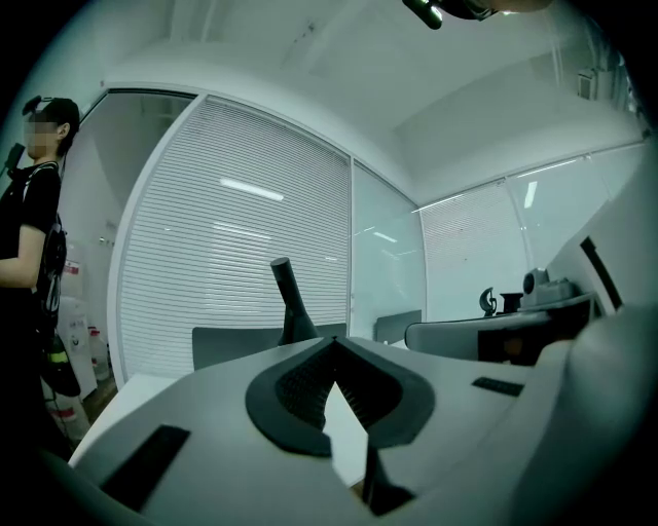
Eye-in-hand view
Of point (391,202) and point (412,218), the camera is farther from point (412,218).
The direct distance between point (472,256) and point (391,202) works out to 1022 mm.
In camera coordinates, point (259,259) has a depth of 701 mm.
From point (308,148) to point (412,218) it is 1358 mm.
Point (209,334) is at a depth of 504 mm.
